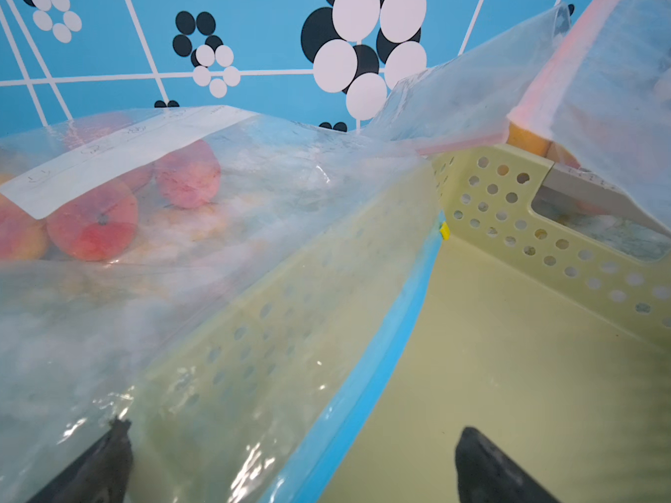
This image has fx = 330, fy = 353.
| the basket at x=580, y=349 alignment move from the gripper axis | Right 8.0 in and down 2.8 in |
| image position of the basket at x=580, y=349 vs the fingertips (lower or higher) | Higher |
